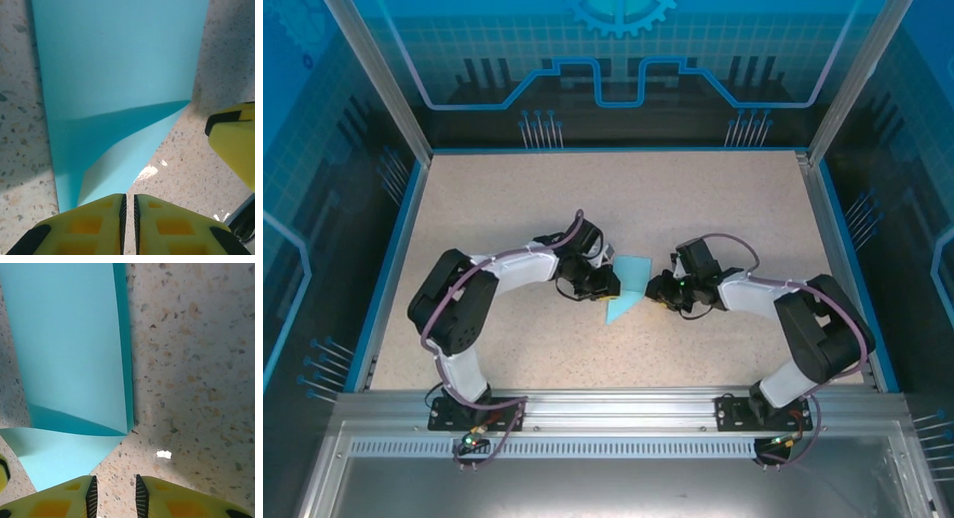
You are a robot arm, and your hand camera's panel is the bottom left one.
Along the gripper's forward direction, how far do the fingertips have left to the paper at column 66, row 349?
52 millimeters
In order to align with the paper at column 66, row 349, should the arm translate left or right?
left
